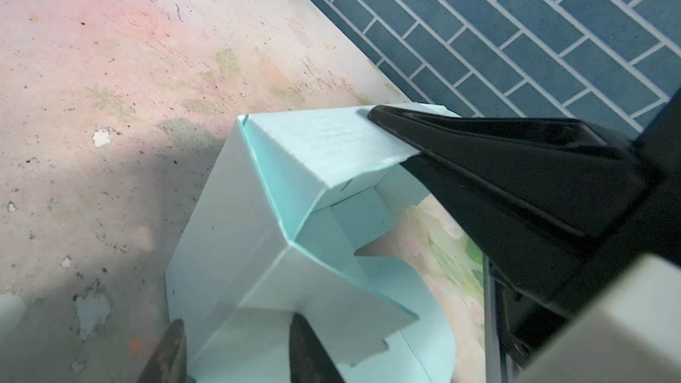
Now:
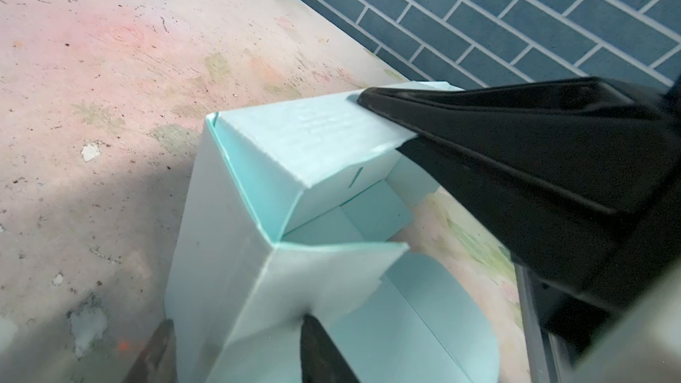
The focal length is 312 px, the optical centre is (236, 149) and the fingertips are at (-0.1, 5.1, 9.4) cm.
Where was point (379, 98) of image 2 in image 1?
[388, 116]
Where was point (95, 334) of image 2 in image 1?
[99, 319]
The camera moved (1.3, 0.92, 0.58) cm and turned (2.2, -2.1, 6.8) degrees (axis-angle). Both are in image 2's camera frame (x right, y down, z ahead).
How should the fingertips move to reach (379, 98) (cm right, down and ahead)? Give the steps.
Same point in image 1: (388, 116)
Lens distortion: small, but non-square pixels can throw off triangulation
Depth by eye ≈ 12.2 cm
Right of the camera = (x - centre x) * depth / focal length = (379 - 236) * 12.2 / 312 = 5.6 cm
Down from the camera = (y - centre y) * depth / focal length = (98 - 149) * 12.2 / 312 = -2.0 cm
Offset = (right, down, depth) - fingertips = (5.6, -2.0, 12.2) - (-0.1, 5.1, 9.4) = (5.7, -7.1, 2.8) cm
Between the fingers? no
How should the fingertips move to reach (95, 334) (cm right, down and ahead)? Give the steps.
Same point in image 1: (99, 319)
Lens distortion: small
Without the rotation = (99, 319) rotated by (-2.2, 2.1, -6.8) degrees = (131, 347)
Disparity in x = 131 - 95 = 36 px
Pixels from centre = 131 - 236 = -105 px
Depth = (focal length * move right - pixels from centre * move ahead) / disparity = (312 * 1.3 - (-105) * 0.58) / 36 = (405.6 - (-60.9)) / 36 = 466.5 / 36 = 13.0 cm
Right of the camera ≈ -5.8 cm
Down from the camera ≈ 7.1 cm
Offset = (right, down, depth) - fingertips = (-5.8, 7.1, 13.0) - (-0.1, 5.1, 9.4) = (-5.7, 2.0, 3.6) cm
Between the fingers? no
